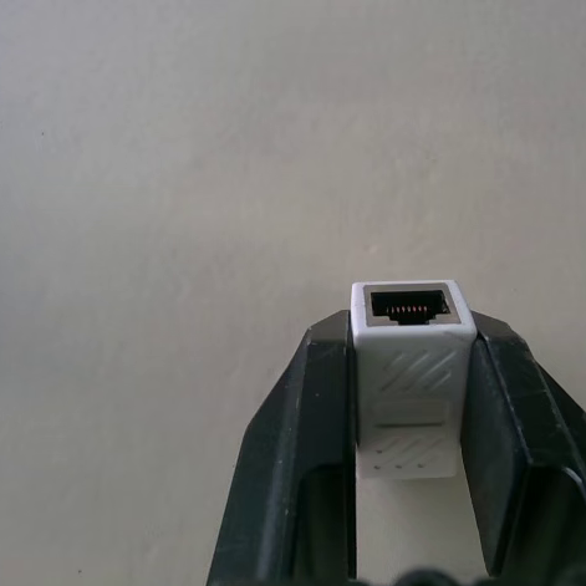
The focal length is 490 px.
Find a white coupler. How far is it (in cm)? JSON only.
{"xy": [412, 381], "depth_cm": 8.2}
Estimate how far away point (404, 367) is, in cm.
8.1
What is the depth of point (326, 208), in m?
0.13
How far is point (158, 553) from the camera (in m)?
0.09
